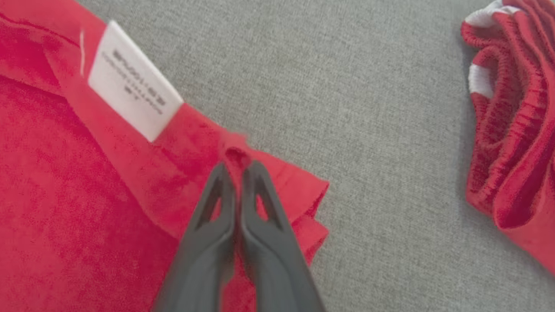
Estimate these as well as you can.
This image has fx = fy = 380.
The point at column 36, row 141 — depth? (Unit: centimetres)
Around 13.8 cm
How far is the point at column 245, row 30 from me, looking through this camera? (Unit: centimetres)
Around 18.5 cm
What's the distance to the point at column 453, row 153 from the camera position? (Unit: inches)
Around 7.7 in
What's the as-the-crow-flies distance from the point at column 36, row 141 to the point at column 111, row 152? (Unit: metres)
Around 0.031 m
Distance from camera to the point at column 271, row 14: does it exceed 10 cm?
Yes
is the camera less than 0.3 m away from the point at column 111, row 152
Yes
